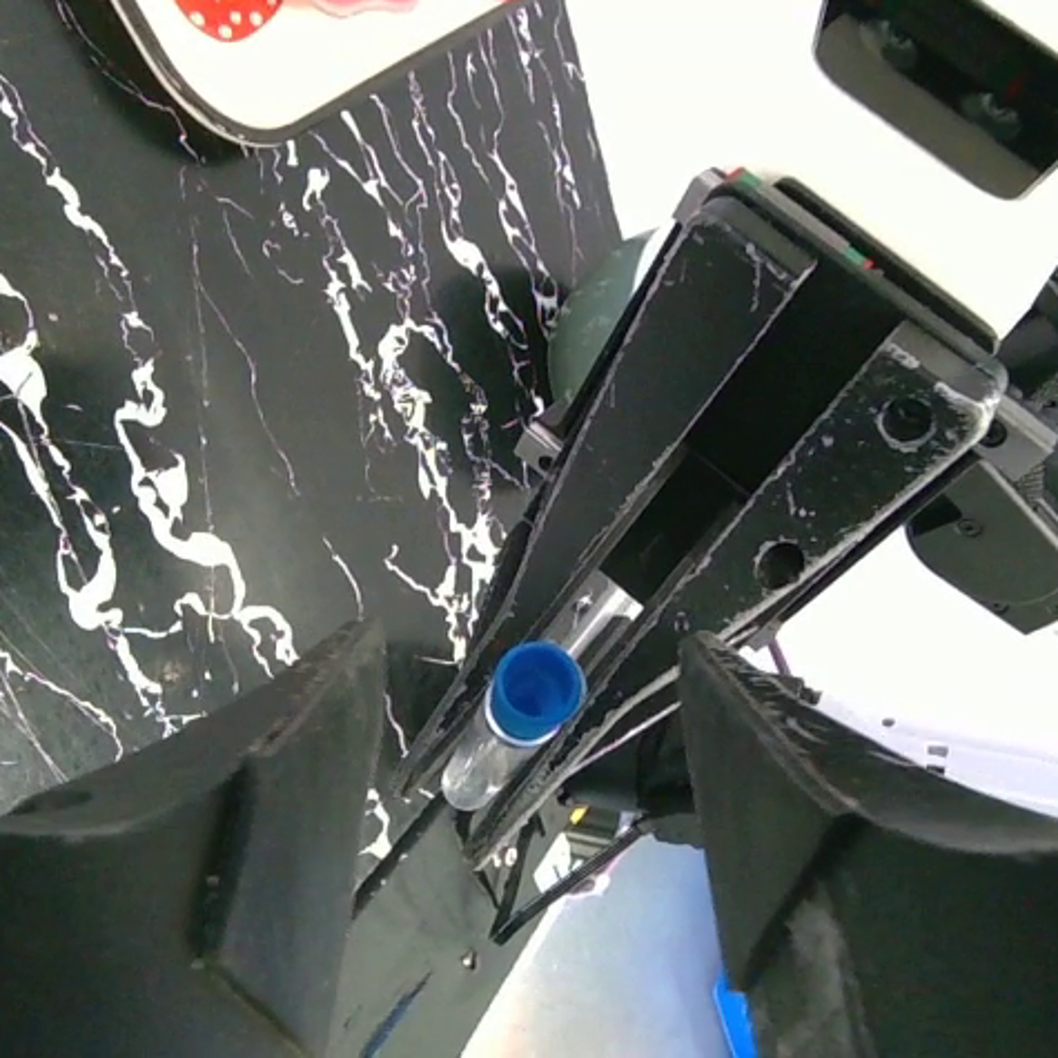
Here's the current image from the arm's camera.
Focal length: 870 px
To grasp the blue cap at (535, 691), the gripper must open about 1.5 cm.
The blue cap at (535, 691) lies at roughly 13.3 cm from the camera.
